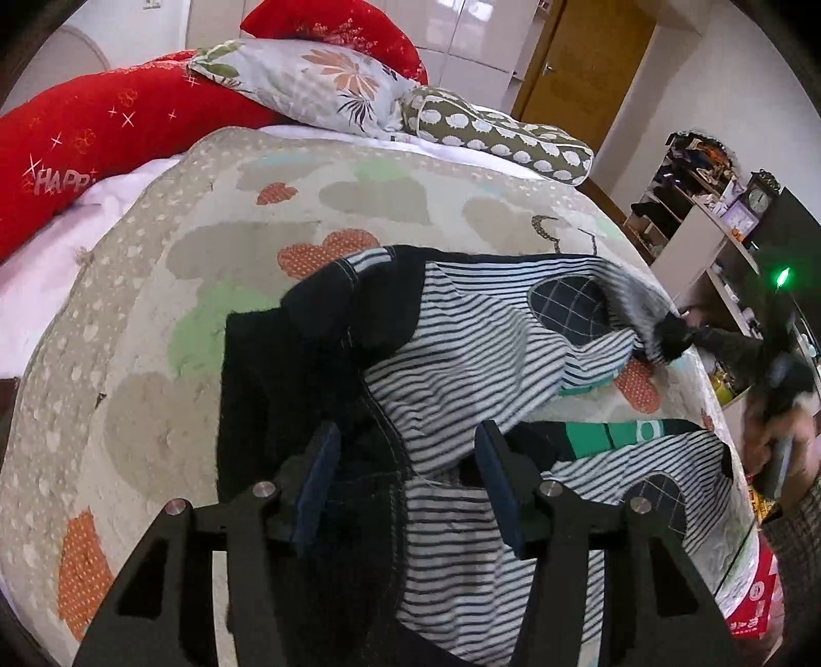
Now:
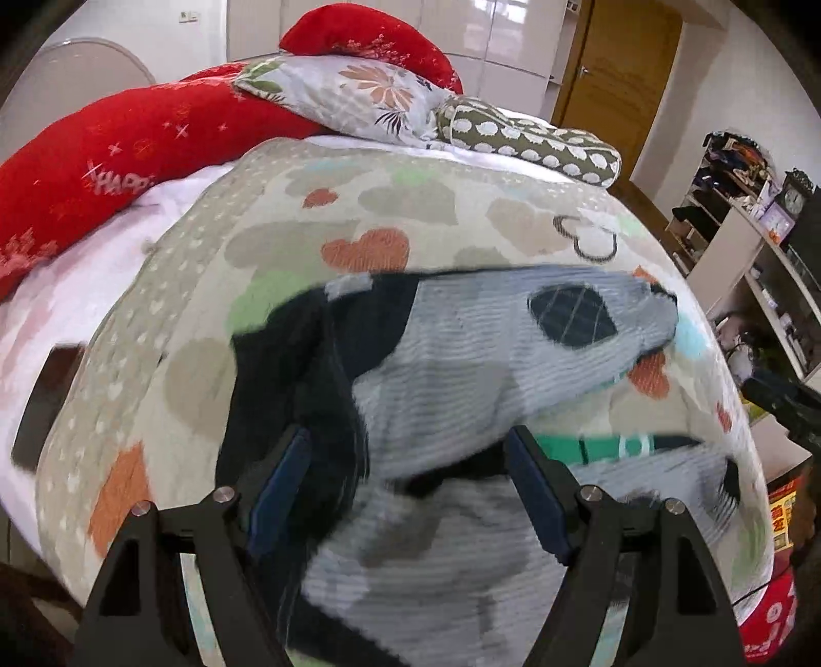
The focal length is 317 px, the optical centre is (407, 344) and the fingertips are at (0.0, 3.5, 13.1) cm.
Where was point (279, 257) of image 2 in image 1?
[229, 266]
